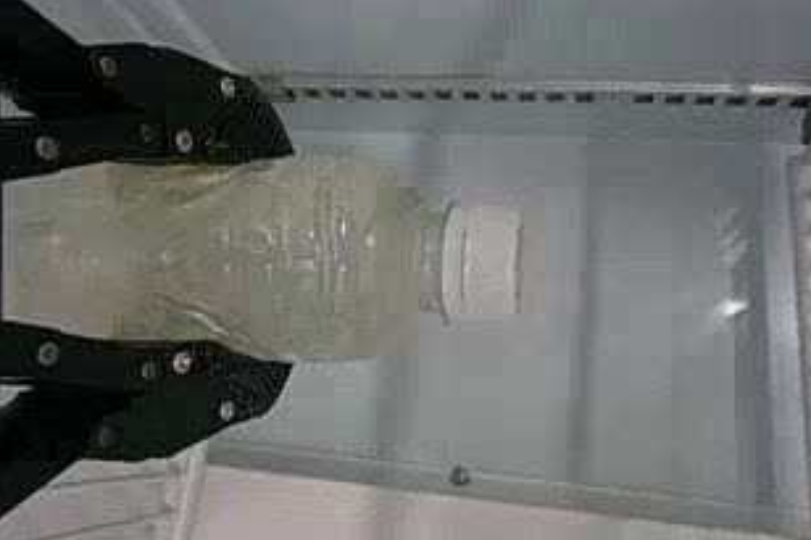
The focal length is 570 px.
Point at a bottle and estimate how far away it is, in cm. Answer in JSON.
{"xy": [283, 256], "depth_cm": 13.3}
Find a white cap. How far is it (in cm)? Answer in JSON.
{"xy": [485, 222], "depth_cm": 13.9}
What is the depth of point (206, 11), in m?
0.25
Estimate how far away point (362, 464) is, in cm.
28.1
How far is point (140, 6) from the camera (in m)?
0.23
